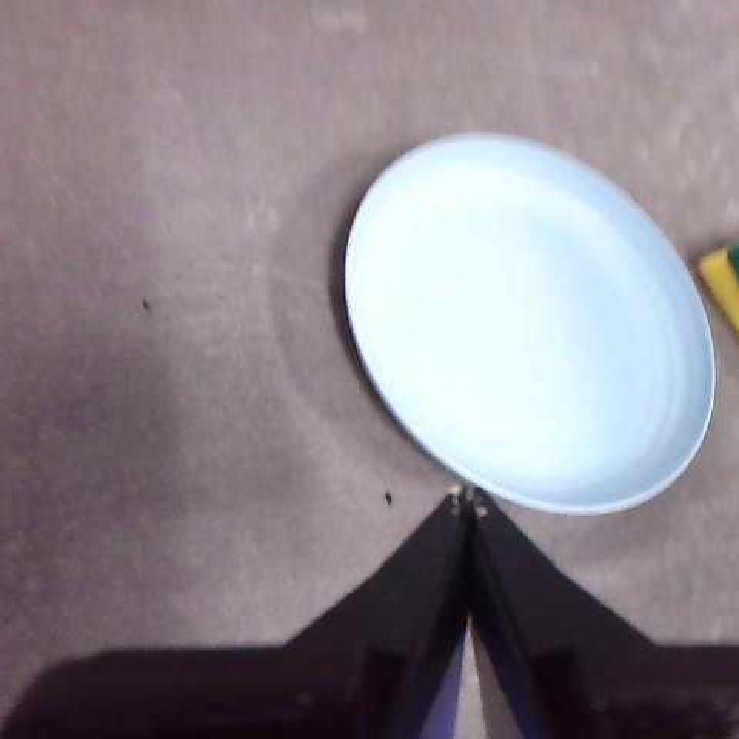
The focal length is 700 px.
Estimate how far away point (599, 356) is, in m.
0.37
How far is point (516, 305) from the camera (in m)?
0.36
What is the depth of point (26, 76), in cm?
30.2
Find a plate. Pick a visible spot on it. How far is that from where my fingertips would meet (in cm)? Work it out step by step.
Where the fingertips would meet: at (473, 538), depth: about 12.3 cm
Plate: at (533, 337), depth: about 35.7 cm
Forward = object depth - fingertip depth = 35.7 - 12.3 = 23.4 cm
Right of the fingertips: about 3.3 cm
Down from the fingertips: about -4.6 cm
Straight-line distance = sqrt(forward^2 + right^2 + down^2) = sqrt(23.4^2 + 3.3^2 + (-4.6)^2) = 24.1 cm
